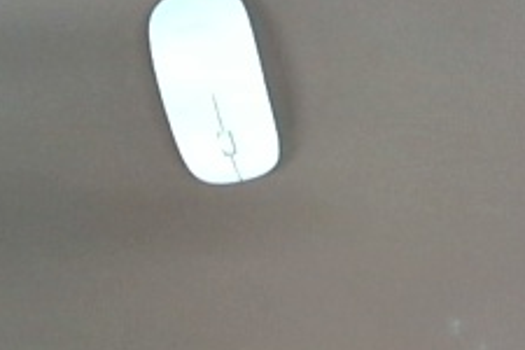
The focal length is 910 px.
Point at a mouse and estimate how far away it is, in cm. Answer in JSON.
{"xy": [213, 87], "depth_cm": 50.2}
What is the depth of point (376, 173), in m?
0.536
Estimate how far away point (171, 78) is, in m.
0.501
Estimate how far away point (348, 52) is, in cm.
51.5
